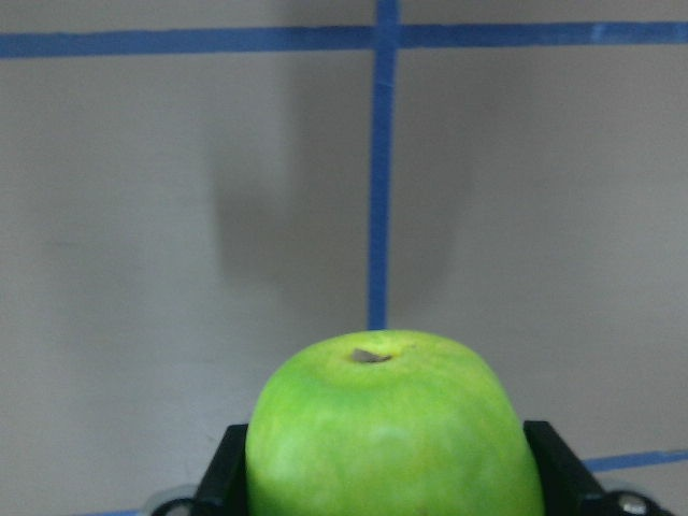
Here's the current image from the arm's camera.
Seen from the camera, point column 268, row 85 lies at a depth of 219 mm.
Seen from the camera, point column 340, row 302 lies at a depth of 250 mm.
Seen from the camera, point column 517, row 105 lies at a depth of 235 mm.
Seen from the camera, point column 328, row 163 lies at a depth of 231 mm.
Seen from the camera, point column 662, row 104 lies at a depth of 244 mm.
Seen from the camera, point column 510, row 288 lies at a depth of 260 mm.
